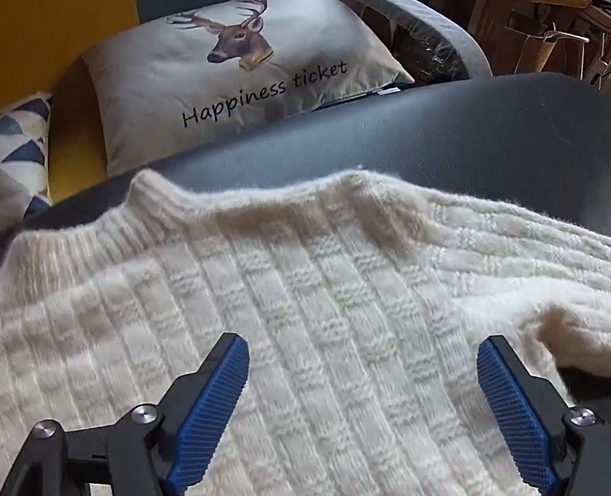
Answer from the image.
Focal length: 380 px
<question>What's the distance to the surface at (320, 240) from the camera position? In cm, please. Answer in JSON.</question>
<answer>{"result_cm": 22.5}</answer>
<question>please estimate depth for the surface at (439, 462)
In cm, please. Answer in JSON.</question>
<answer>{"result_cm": 14.8}</answer>
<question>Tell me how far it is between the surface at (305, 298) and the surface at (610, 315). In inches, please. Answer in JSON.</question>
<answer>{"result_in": 7.6}</answer>
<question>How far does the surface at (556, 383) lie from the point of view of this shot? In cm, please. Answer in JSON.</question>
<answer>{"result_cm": 16.7}</answer>
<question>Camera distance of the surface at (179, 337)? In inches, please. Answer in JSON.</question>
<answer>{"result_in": 7.5}</answer>
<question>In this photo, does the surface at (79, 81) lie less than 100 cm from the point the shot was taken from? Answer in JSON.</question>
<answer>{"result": true}</answer>
